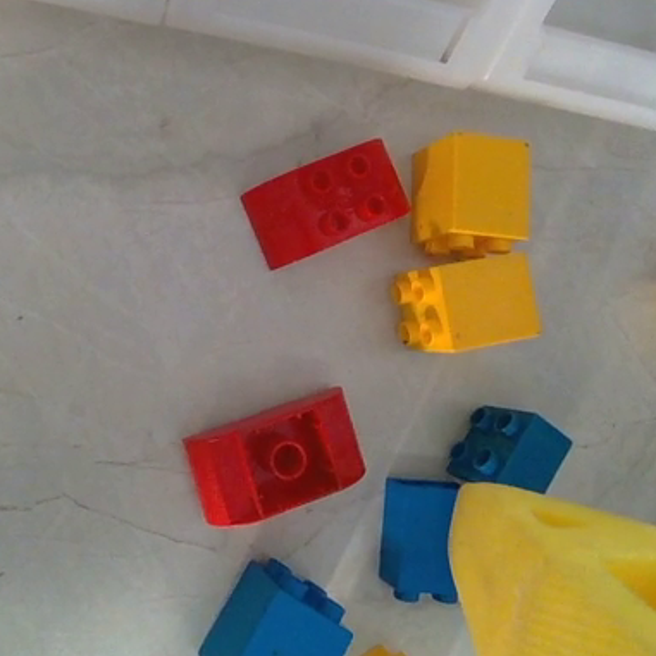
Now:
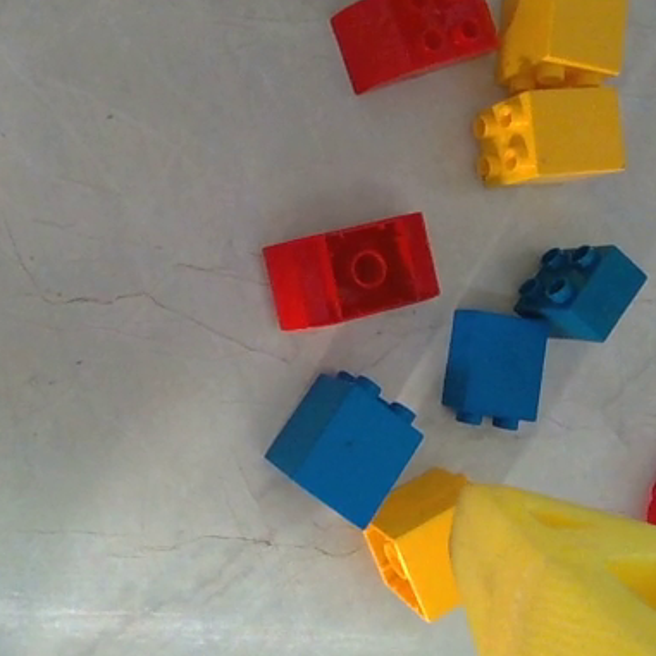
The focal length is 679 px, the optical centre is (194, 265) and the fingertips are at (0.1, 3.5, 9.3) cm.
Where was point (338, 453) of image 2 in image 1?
out of view
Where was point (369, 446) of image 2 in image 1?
out of view
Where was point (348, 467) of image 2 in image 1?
out of view
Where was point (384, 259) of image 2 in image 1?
[304, 448]
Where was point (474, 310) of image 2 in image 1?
[405, 479]
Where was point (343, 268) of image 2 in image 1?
[261, 461]
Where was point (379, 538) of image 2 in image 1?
out of view
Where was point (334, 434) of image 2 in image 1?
[260, 645]
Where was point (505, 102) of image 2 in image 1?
[418, 272]
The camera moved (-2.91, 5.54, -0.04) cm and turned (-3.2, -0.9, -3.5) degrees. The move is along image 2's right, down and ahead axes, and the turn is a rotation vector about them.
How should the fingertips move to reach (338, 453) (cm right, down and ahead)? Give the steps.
Same point in image 1: out of view, so can't triangulate
Depth ≈ 22.3 cm
Right of the camera = (x - centre x) · depth / focal length = (338 - 194) · 22.3 / 679 = 4.7 cm
Down from the camera = (y - centre y) · depth / focal length = (453 - 265) · 22.3 / 679 = 6.2 cm
From the fingertips = (right, down, depth) - fingertips = (4.7, 6.2, 22.3) - (0.1, 3.5, 9.3) = (4.6, 2.7, 13.0) cm
Between the fingers? no
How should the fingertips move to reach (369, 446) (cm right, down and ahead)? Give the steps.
Same point in image 1: out of view, so can't triangulate
Depth ≈ 22.6 cm
Right of the camera = (x - centre x) · depth / focal length = (369 - 194) · 22.6 / 679 = 5.8 cm
Down from the camera = (y - centre y) · depth / focal length = (446 - 265) · 22.6 / 679 = 6.0 cm
From the fingertips = (right, down, depth) - fingertips = (5.8, 6.0, 22.6) - (0.1, 3.5, 9.3) = (5.7, 2.5, 13.3) cm
Between the fingers? no
